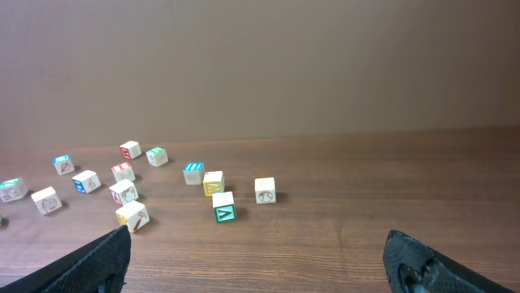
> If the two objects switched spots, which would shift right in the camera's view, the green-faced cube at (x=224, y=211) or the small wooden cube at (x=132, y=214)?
The small wooden cube
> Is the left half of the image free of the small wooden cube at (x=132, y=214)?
No
